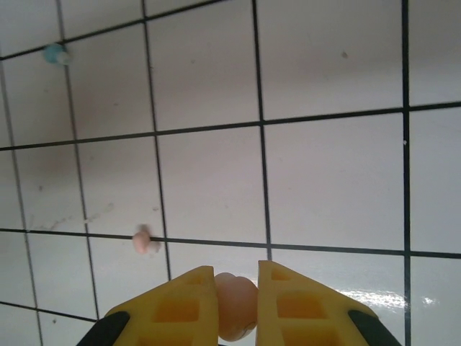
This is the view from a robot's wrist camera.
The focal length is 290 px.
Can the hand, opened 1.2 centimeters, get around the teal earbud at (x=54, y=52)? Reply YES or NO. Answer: NO
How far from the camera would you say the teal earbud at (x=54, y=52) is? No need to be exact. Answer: The teal earbud at (x=54, y=52) sits about 28 centimeters away.
